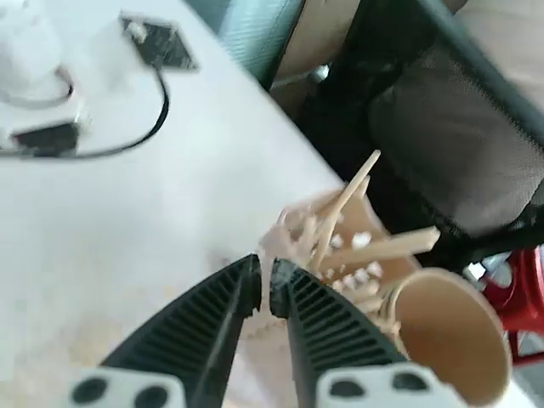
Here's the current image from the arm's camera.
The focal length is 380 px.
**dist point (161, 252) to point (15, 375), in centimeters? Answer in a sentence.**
The distance of point (161, 252) from point (15, 375) is about 14.2 centimeters.

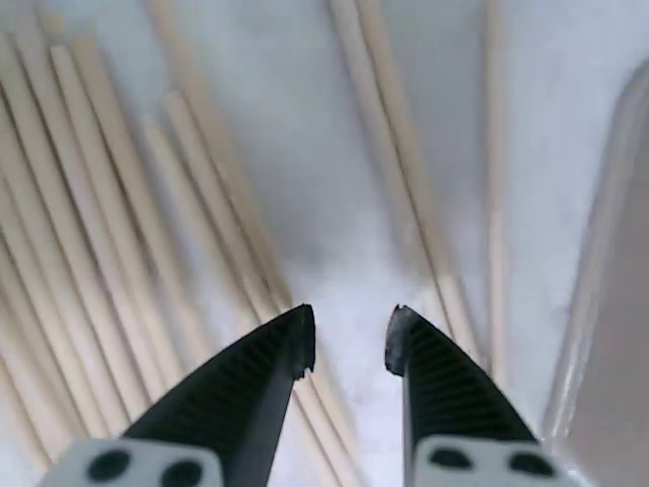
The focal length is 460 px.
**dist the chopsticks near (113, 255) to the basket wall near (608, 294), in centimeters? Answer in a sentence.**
The distance of the chopsticks near (113, 255) from the basket wall near (608, 294) is about 18.5 centimeters.

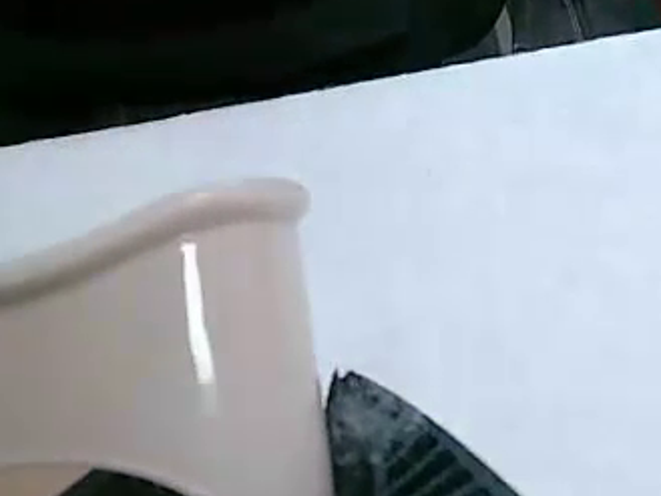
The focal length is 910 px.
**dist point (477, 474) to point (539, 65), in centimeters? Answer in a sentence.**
The distance of point (477, 474) from point (539, 65) is about 19.9 centimeters.

